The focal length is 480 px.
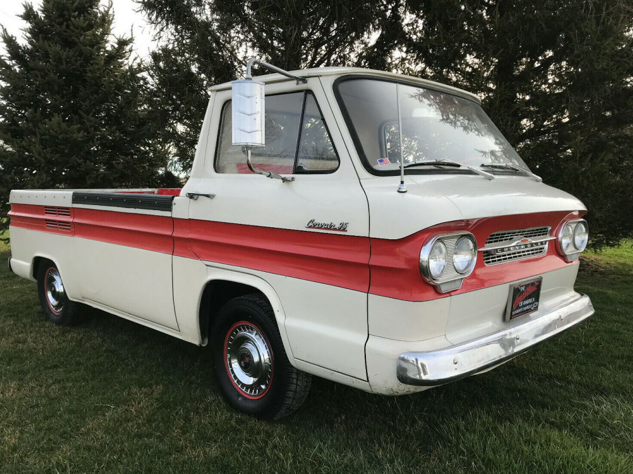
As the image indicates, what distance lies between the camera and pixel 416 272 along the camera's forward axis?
2.19 metres

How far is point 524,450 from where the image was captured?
265 cm

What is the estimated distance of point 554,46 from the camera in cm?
666

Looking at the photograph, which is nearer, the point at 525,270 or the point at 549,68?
the point at 525,270

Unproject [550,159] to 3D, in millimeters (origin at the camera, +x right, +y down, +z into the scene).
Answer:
(3306, -1092, 6862)

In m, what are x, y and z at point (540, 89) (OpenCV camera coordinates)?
(3.08, -2.02, 6.68)

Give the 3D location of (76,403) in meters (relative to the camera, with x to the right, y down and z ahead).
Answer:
(-1.68, 1.17, 3.31)

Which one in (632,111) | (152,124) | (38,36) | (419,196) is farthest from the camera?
(38,36)

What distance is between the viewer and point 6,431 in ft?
9.68

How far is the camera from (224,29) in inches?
319

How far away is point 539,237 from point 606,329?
2866mm

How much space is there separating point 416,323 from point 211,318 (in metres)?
1.78

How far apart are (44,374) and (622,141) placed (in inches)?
300

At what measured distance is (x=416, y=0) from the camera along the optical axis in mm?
7391

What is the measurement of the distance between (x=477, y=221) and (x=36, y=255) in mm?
4552

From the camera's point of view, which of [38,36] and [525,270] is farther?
[38,36]

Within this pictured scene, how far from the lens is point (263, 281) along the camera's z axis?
9.27ft

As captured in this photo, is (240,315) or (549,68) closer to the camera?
(240,315)

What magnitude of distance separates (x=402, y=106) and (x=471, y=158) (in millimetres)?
579

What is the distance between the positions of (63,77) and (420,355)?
11230 millimetres

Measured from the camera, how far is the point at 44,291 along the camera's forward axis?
5.19m

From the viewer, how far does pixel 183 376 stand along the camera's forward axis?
377 cm

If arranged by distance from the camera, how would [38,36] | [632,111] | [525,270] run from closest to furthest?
[525,270] → [632,111] → [38,36]
